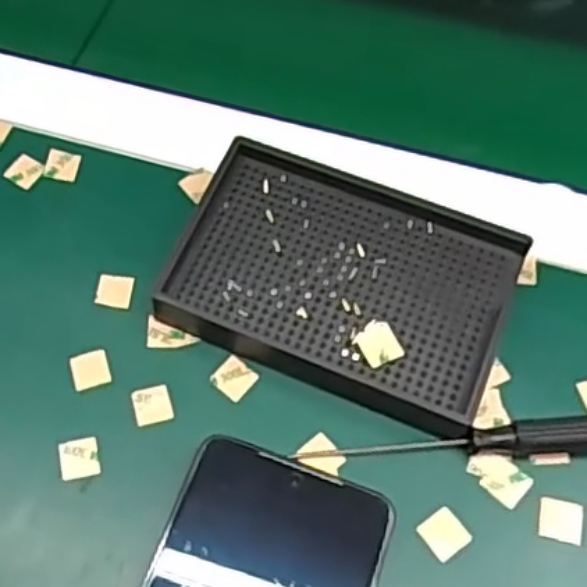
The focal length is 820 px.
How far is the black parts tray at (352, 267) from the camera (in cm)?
35.4
